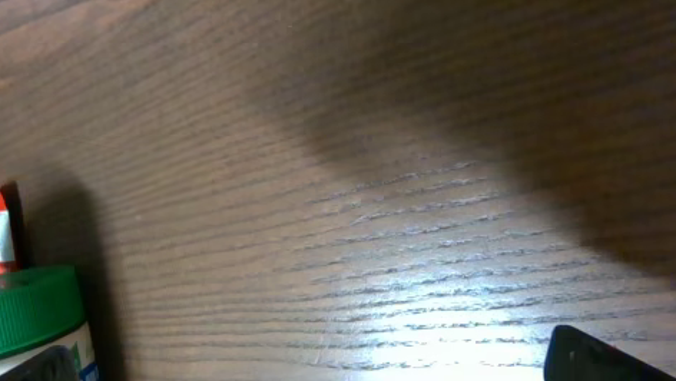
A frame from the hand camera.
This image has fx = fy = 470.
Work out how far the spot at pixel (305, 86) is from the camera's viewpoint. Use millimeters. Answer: 151 mm
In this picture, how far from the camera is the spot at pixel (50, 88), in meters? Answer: 0.197 m
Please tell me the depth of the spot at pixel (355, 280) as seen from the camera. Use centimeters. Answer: 15.3 cm
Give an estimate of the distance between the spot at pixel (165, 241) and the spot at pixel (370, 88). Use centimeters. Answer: 10.2 cm
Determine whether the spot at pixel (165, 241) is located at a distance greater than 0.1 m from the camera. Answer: yes
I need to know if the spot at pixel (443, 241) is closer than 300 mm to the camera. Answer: yes
